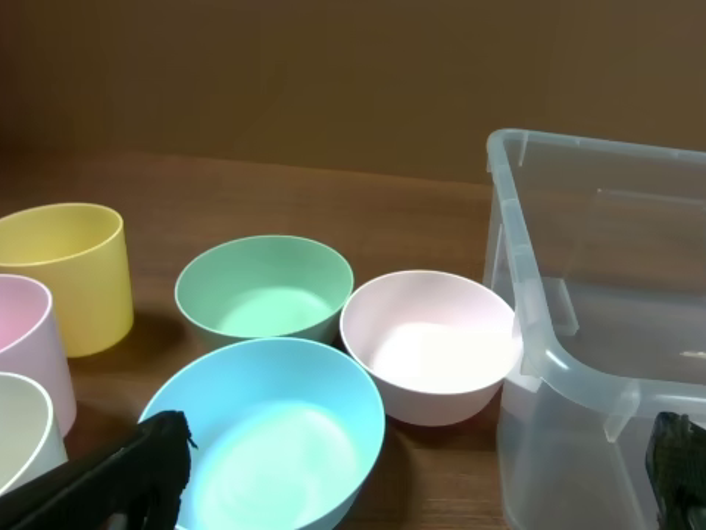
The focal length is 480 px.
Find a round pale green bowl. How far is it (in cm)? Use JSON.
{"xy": [265, 287], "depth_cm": 39.9}
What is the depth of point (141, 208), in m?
0.492
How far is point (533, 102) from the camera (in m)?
0.564
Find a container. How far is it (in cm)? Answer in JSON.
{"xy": [605, 205], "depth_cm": 39.3}
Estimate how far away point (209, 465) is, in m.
0.262
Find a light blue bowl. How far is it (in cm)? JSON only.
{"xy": [278, 399], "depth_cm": 29.5}
